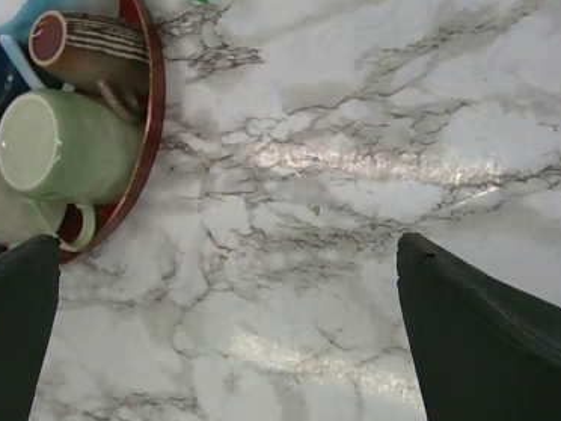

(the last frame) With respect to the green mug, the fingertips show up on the right side of the frame.
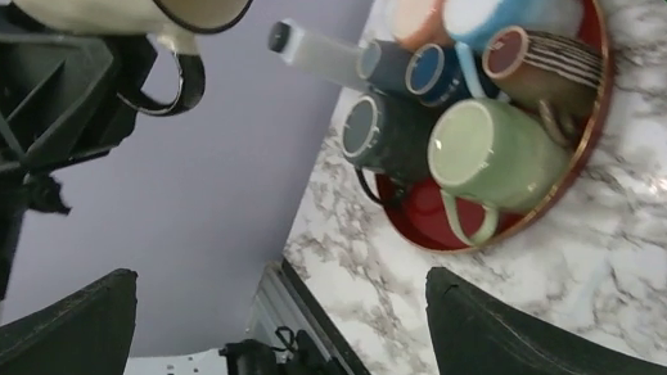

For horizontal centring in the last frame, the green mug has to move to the left.
